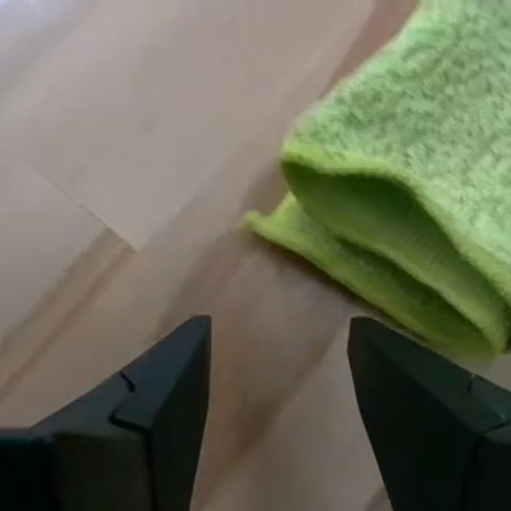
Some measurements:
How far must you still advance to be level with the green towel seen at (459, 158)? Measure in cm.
I'd say 1.9 centimetres.
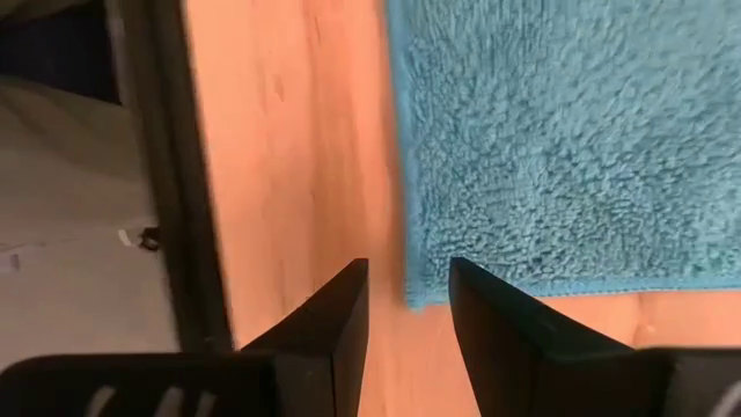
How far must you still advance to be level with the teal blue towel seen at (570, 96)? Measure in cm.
I'd say 2.3 centimetres.
